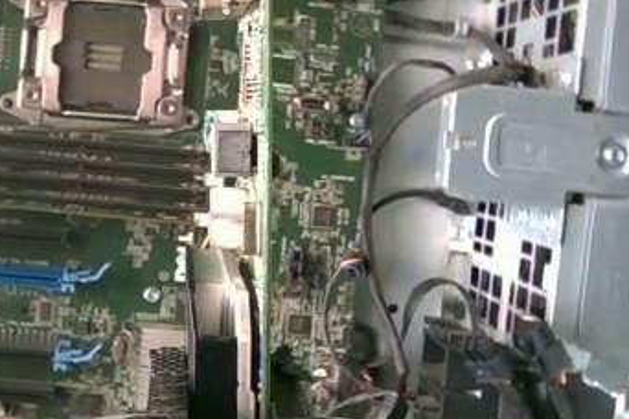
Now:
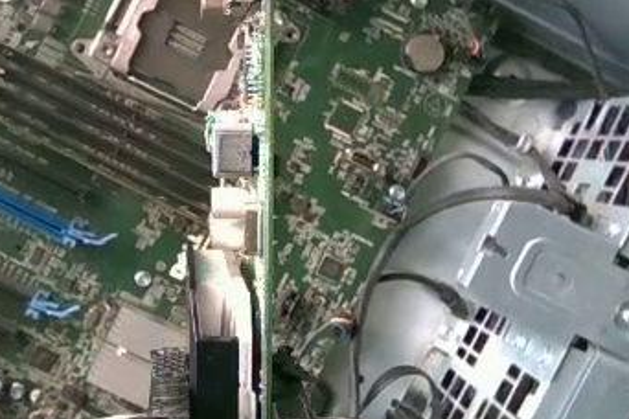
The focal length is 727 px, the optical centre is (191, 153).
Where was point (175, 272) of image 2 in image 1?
[179, 276]
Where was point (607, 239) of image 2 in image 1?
[563, 91]
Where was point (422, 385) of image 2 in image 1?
[453, 291]
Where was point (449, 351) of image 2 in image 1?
[467, 250]
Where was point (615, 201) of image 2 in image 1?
[559, 50]
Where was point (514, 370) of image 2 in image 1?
[526, 246]
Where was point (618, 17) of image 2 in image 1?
out of view
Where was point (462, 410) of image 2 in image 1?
[496, 301]
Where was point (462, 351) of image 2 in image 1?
[478, 245]
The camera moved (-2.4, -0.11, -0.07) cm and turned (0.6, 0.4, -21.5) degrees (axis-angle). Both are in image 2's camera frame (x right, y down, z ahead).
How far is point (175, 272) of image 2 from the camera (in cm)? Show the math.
In image 1: (179, 276)
Lens distortion: small
Without the rotation = (179, 276) rotated by (-0.6, -0.4, 21.5) degrees = (128, 270)
Disparity in x = 128 − 175 = -47 px
Pixels from centre = 128 − 191 = -63 px
Depth = (focal length × move right − pixels from centre × move ahead) / disparity = (727 × (-2.4) − (-63) × (-0.07)) / (-47) = (-1744.8 − 4.41) / (-47) = -1749.21 / (-47) = 37.2 cm
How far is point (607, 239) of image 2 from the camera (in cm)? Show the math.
In image 1: (563, 91)
Lens distortion: small
Without the rotation = (563, 91) rotated by (-0.6, -0.4, 21.5) degrees = (552, 238)
Disparity in x = 552 − 607 = -55 px
Pixels from centre = 552 − 191 = 361 px
Depth = (focal length × move right − pixels from centre × move ahead) / disparity = (727 × (-2.4) − 361 × (-0.07)) / (-55) = (-1744.8 − (-25.27)) / (-55) = -1719.53 / (-55) = 31.3 cm
